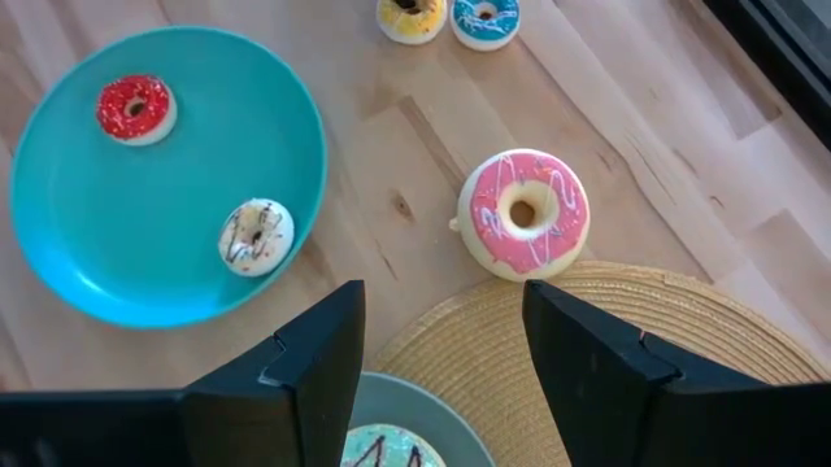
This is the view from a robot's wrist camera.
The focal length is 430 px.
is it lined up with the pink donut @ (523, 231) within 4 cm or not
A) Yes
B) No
B
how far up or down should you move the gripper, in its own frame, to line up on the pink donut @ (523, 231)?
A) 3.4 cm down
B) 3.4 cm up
A
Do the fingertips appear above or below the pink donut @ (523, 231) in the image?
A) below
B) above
A
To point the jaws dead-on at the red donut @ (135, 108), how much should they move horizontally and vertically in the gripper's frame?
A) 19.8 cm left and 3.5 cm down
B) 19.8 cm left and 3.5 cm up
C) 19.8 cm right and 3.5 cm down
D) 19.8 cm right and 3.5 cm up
B
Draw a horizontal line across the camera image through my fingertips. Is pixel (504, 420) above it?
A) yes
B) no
B
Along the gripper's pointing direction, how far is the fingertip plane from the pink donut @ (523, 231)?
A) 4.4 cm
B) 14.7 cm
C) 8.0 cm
B
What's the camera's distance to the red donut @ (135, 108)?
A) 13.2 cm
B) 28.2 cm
B
